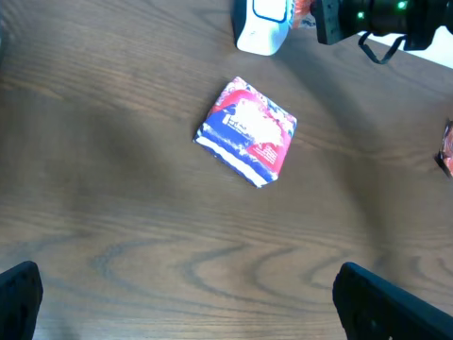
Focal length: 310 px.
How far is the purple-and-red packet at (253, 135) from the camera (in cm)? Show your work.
Real size ≈ 13.5 cm
Edges: (213, 107), (284, 158)
Size in the image = √((284 − 213)² + (158 − 107)²) = 87 px
Depth = focal length × real size ÷ size in the image = 310 × 13.5 ÷ 87 = 48.1 cm
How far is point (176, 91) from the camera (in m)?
0.496
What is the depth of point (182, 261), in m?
0.408
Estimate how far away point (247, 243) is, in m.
0.451
